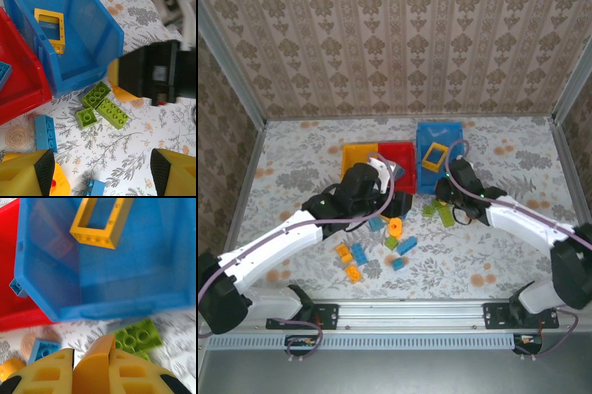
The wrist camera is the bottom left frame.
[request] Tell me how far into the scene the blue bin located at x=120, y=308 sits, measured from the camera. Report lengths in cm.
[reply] 15.7 cm.
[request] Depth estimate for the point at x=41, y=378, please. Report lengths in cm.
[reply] 6.8 cm.
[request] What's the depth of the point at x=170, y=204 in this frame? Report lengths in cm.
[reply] 20.5 cm.
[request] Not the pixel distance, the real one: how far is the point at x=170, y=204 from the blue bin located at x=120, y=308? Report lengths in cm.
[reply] 15.3 cm.
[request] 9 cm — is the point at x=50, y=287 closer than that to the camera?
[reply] No.
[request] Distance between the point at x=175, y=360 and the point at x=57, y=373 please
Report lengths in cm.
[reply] 15.9 cm.
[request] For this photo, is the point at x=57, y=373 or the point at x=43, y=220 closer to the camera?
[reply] The point at x=57, y=373.
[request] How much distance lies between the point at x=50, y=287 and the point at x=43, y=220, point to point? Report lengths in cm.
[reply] 7.9 cm.
